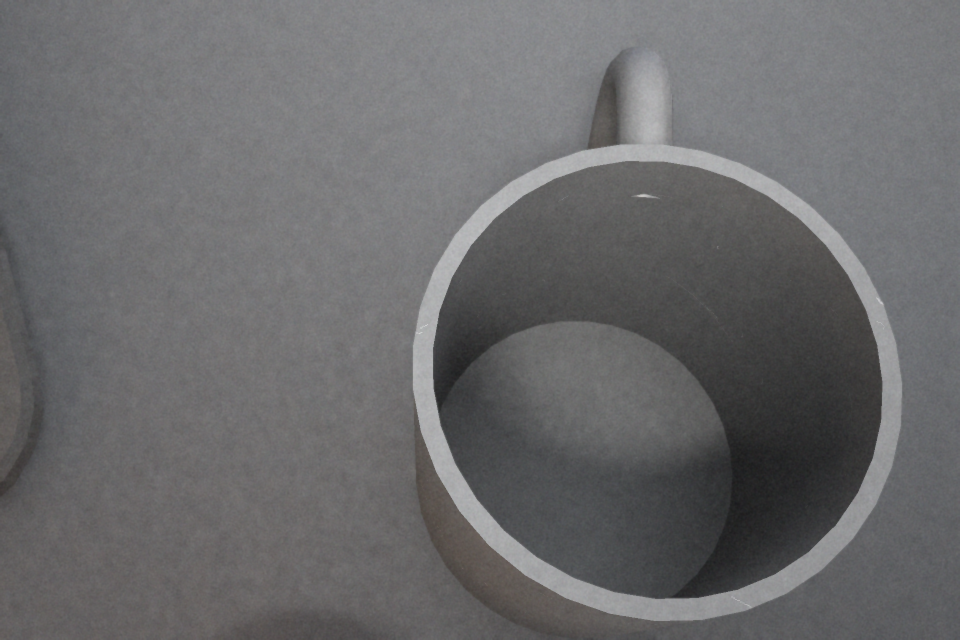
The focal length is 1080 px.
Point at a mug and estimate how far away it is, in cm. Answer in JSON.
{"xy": [647, 384], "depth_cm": 24.8}
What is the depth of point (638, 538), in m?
0.237
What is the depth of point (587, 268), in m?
0.219
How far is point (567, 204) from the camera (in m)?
0.184
